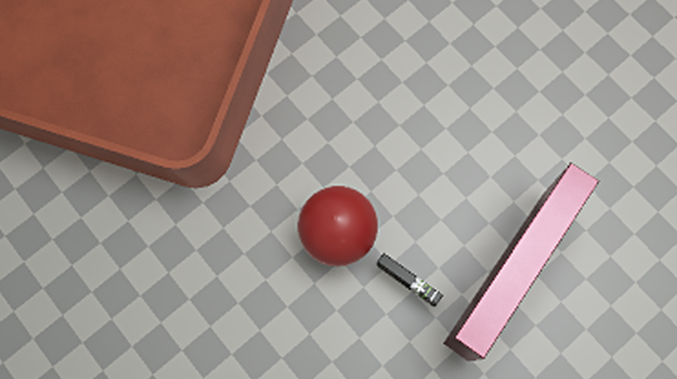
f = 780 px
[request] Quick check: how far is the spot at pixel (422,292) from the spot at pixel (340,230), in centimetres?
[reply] 7.5 cm
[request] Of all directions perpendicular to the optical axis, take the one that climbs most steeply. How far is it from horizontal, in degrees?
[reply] 13°
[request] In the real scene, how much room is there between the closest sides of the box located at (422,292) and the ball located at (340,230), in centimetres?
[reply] 0.9 cm
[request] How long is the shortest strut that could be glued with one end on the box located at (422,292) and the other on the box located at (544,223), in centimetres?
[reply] 1.9 cm
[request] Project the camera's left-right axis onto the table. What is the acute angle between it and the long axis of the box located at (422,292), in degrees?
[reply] 36°
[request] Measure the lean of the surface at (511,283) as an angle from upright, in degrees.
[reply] 90°
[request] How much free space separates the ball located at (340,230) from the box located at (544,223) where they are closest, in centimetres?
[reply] 7.8 cm
